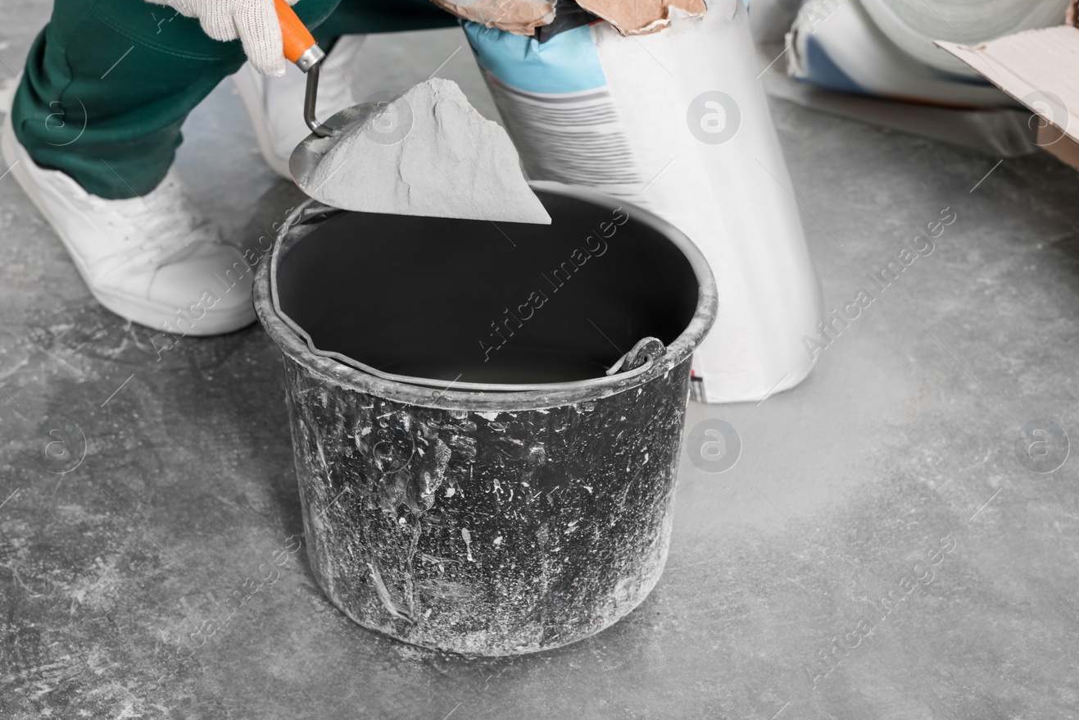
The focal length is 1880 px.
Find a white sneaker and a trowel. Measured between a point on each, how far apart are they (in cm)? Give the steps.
White sneaker: pixel (142, 251), depth ~ 161.6 cm
Trowel: pixel (405, 149), depth ~ 124.6 cm
Gap across the image ~ 26.3 cm
Depth gap = 161.6 - 124.6 = 37.0 cm
Distance = sqrt(gap across the image**2 + depth gap**2) = sqrt(26.3**2 + 37.0**2) = 45.4 cm
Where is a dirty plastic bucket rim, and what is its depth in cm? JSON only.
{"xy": [482, 392], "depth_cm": 116.8}
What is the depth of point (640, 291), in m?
1.354
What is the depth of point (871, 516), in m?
1.427
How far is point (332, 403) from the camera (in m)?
1.216
